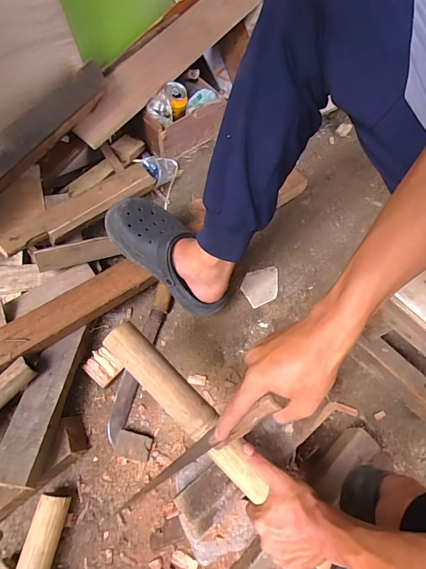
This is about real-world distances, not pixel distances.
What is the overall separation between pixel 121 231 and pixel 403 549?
557 millimetres

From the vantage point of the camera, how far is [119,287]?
25.00 inches

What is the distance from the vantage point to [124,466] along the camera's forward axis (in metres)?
0.584

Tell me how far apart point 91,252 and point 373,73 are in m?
0.538

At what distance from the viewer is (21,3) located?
630 millimetres

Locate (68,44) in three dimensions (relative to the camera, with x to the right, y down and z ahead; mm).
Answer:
(-299, -495, 710)

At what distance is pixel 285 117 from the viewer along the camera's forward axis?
0.416 meters

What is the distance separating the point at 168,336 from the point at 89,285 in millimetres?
177

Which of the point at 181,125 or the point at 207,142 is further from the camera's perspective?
the point at 207,142

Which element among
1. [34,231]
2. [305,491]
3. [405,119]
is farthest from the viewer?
[34,231]

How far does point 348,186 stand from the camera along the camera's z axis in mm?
881

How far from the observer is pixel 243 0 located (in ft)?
2.841

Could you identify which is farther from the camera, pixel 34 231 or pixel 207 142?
pixel 207 142

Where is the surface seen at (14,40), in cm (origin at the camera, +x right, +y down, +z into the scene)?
(-37.9, -46.3, 65.3)

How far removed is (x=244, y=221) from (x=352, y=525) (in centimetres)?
39.6

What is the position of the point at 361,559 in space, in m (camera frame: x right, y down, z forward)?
(0.139, 0.258, 0.322)

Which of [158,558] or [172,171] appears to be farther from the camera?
[172,171]

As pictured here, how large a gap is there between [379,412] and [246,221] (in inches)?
17.32

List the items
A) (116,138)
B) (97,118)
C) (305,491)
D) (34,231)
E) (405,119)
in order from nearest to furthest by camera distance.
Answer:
1. (405,119)
2. (305,491)
3. (34,231)
4. (97,118)
5. (116,138)

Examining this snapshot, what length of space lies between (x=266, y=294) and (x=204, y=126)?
0.447 m

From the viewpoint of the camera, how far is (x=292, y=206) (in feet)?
2.728

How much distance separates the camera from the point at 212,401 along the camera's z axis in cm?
63.0

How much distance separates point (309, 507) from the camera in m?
0.412
